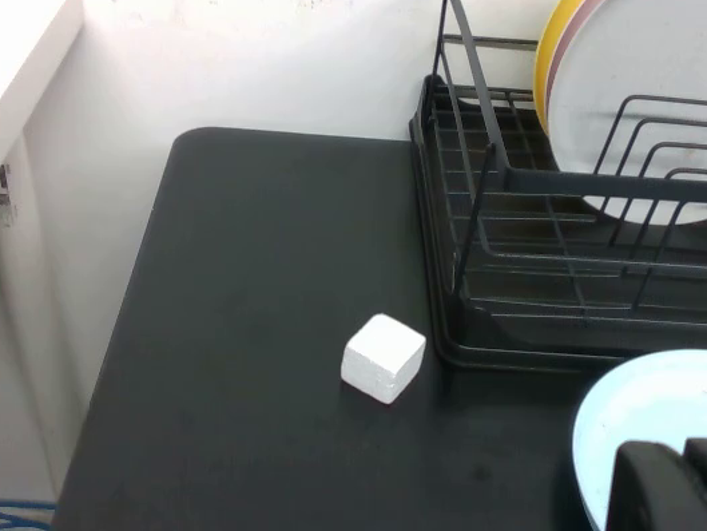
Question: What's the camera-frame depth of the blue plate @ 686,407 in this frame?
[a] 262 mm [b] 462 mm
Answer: b

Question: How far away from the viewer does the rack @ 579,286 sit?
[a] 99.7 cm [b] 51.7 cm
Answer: b

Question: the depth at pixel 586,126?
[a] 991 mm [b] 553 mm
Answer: b

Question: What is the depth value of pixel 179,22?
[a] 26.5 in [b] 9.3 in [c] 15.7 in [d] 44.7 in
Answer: a

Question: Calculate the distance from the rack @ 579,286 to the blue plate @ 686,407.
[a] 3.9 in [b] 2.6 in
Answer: a

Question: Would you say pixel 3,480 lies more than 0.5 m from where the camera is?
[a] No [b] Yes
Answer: b

